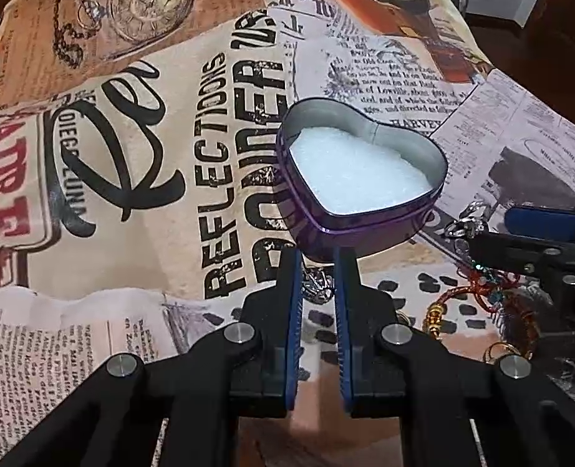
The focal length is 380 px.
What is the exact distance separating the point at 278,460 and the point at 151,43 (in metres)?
0.467

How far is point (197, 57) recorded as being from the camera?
0.308 m

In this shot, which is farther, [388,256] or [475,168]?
[475,168]

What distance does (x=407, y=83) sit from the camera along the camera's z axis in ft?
0.991

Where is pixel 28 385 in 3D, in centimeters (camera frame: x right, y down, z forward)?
(-11.7, 7.5, 13.6)

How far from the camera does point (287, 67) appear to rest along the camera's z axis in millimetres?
286

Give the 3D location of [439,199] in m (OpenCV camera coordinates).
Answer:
(0.098, -0.020, 0.232)

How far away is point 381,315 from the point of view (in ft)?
0.304

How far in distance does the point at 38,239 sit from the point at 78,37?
34.9 centimetres

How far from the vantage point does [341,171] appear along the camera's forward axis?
0.210 m

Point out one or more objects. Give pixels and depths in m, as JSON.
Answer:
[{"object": "bedspread", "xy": [120, 235], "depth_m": 0.215}, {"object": "tin", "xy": [360, 176], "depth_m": 0.210}]

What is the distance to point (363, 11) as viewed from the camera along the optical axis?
1.740 ft

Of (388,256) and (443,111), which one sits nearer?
(388,256)

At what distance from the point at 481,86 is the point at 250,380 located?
357 millimetres

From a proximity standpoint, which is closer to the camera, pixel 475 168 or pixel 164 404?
pixel 164 404

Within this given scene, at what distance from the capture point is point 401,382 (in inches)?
2.87

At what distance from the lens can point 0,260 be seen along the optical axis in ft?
0.559

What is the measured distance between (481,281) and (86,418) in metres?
0.192
